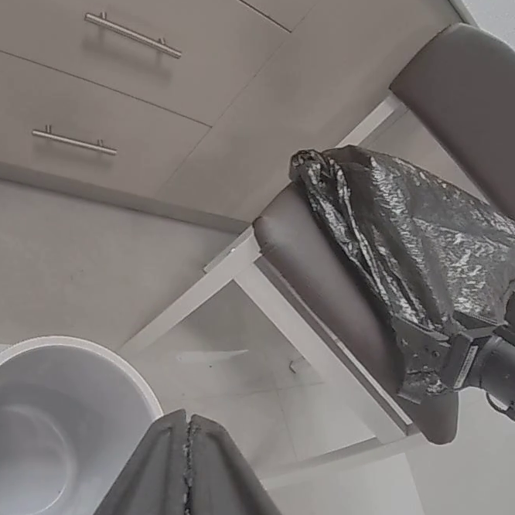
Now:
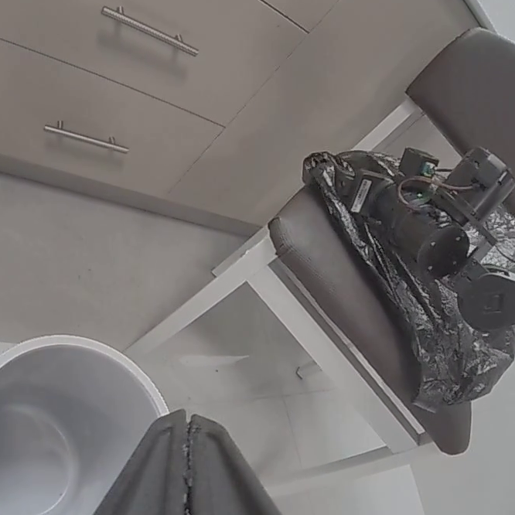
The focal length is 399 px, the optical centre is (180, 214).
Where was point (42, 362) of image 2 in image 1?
[37, 362]
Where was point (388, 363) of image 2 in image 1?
[374, 356]
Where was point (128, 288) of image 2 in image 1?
[120, 288]
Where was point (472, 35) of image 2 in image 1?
[453, 30]
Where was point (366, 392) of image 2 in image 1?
[352, 384]
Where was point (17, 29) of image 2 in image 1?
[3, 37]
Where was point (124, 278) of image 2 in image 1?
[116, 278]
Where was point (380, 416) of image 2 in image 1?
[368, 408]
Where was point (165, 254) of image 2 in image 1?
[157, 253]
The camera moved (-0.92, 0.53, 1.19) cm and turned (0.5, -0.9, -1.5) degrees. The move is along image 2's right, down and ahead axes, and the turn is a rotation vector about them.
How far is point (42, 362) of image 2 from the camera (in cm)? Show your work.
Same point in image 1: (37, 362)
Lens distortion: too large to triangulate
Depth by eye ≈ 42.5 cm
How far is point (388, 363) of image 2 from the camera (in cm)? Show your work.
Same point in image 1: (374, 356)
Lens distortion: too large to triangulate
Depth by eye ≈ 38.3 cm
